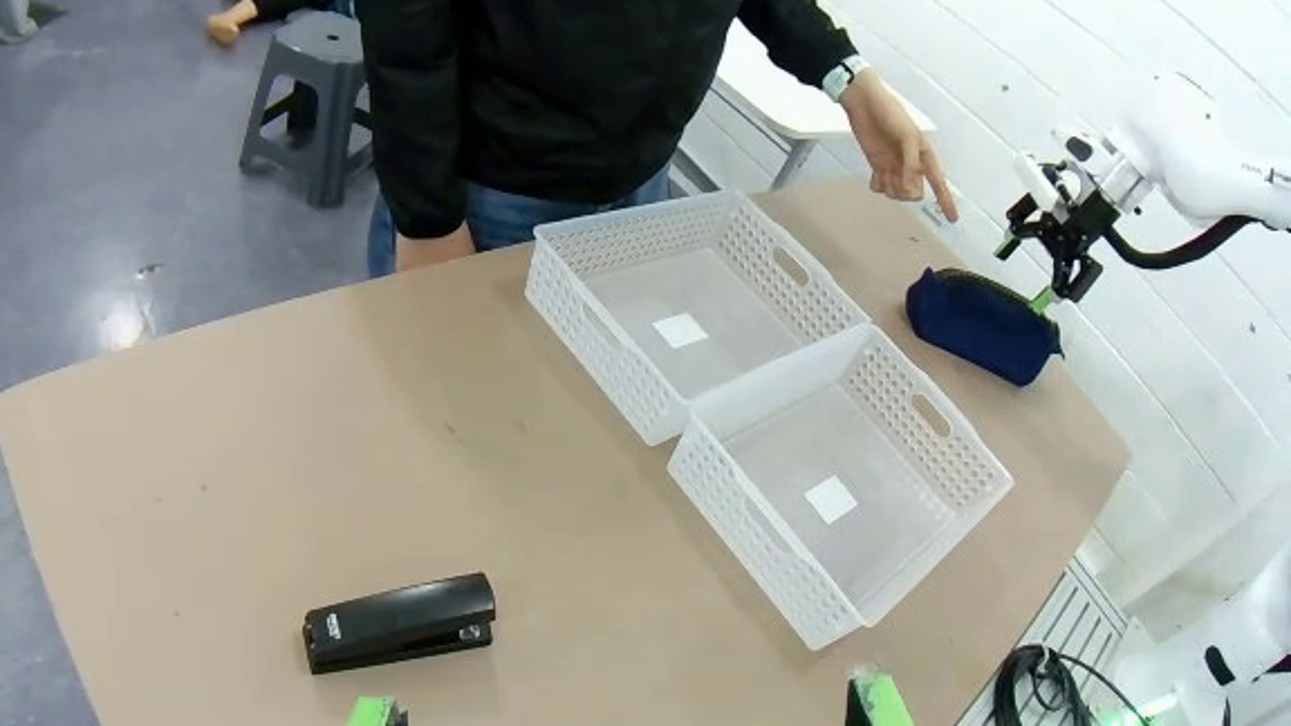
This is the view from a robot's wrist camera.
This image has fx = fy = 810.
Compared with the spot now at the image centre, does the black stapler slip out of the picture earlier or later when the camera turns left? later
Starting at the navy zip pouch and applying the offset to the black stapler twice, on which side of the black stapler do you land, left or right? left
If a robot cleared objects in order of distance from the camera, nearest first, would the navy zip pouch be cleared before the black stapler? no
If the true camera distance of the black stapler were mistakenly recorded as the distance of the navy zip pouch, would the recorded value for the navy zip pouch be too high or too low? too low
